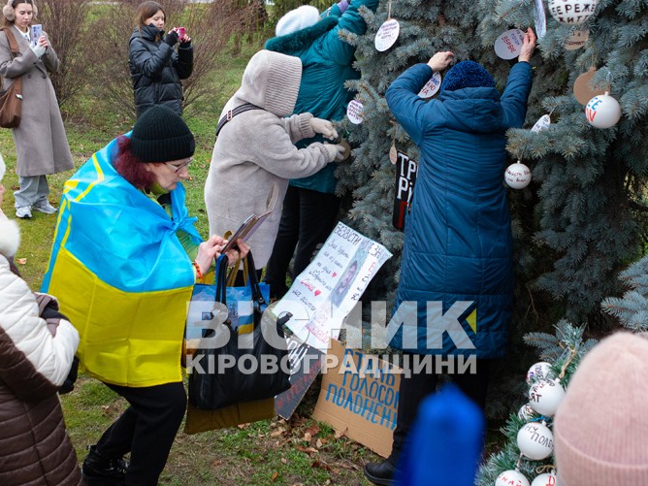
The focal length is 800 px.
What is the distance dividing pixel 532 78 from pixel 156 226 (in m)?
2.08

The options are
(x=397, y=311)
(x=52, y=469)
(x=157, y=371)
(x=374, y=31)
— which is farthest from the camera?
(x=374, y=31)

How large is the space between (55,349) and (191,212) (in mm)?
5192

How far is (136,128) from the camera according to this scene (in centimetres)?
323

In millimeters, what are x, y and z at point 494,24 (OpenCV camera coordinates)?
(857, -1100, 3961)

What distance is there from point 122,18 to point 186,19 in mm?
1132

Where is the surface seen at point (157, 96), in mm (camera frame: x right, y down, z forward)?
(-1519, -1339, 7245)

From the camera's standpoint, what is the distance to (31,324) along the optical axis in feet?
8.56

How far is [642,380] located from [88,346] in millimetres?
2360

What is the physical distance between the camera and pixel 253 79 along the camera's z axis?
4337 millimetres

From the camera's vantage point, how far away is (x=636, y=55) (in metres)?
2.86

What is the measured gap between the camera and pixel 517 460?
118 inches

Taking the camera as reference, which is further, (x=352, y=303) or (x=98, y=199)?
(x=352, y=303)

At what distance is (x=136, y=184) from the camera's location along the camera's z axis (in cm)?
325

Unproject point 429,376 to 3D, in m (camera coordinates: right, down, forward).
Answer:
(0.53, 0.67, 4.05)

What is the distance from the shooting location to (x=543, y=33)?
332 cm

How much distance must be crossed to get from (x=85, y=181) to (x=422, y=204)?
1.56 meters

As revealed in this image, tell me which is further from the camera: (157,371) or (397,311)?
(397,311)

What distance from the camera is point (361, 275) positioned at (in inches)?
180

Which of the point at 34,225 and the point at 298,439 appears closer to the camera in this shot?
the point at 298,439

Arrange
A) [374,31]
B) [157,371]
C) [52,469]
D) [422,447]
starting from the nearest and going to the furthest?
[422,447], [52,469], [157,371], [374,31]

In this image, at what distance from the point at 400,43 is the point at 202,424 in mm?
2374

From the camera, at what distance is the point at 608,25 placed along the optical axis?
289 centimetres
